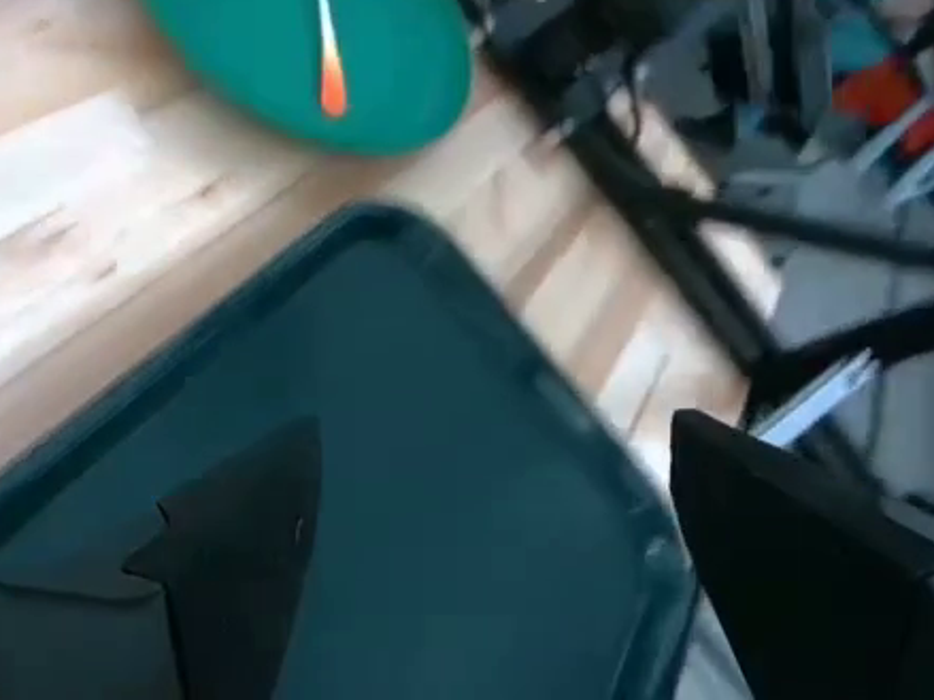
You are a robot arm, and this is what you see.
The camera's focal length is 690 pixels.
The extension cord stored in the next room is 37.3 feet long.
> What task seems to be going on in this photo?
Probably tabletop handling of objects with a gripper
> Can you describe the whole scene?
A gripper's dark fingers hover over a dark teal tray on a light wooden tabletop. Beyond the tray is a rounded green object with a thin, orange-tipped item on it. Black bars and blurry clutter, including something red-orange, fill the upper right.
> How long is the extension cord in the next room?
37.3 feet
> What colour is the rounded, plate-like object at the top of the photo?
Green
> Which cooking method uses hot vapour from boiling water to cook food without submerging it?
Steaming
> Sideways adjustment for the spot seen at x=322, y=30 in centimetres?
left 8.6 centimeters
